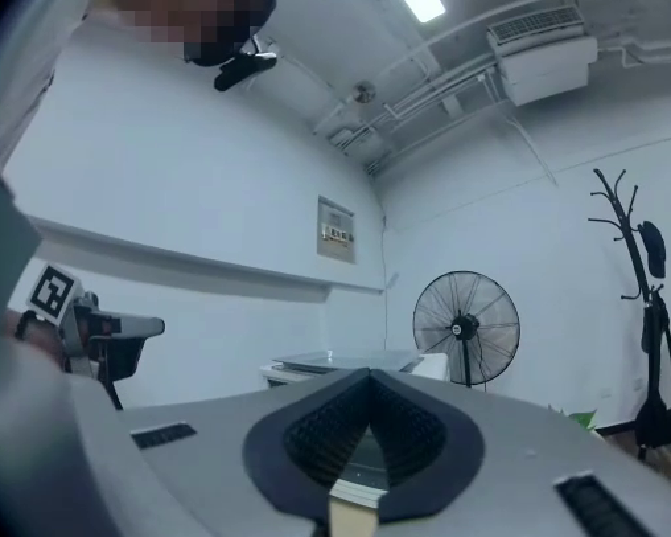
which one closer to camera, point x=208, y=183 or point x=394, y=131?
point x=208, y=183
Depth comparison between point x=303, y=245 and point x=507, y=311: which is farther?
point x=303, y=245
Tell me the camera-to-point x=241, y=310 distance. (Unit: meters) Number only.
1.24
